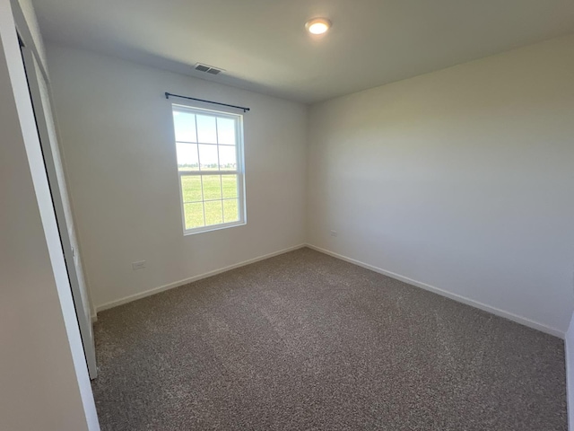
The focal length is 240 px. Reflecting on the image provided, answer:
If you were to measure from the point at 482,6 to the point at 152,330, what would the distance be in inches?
137

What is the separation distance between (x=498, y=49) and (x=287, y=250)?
3.43m

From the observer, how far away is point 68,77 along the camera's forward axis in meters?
2.04

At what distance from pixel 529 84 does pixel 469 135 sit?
530 millimetres

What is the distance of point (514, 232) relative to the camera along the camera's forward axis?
2.23m

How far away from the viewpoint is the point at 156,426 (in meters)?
1.35

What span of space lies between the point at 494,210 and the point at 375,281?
1.48 meters

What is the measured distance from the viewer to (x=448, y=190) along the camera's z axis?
2.59 meters

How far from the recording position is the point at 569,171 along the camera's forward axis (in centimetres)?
193

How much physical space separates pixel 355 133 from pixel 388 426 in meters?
3.12

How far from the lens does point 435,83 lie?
2.54 metres

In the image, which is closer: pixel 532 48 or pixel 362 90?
pixel 532 48

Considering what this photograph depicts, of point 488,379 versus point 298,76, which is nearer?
point 488,379

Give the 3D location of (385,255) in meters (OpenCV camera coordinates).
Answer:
(1.36, 0.55, 3.26)

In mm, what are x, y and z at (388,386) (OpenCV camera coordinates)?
(690, 1158, 1595)

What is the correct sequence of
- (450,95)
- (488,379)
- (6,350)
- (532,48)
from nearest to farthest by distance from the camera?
(6,350) < (488,379) < (532,48) < (450,95)

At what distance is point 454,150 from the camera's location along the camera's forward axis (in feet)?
8.20

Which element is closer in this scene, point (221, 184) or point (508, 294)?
point (508, 294)

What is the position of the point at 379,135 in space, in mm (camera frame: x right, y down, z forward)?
(1218, -1053, 3086)

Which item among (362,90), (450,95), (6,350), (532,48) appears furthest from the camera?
(362,90)

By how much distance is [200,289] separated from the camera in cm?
285

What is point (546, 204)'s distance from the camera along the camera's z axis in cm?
205

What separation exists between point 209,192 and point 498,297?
3.44 m
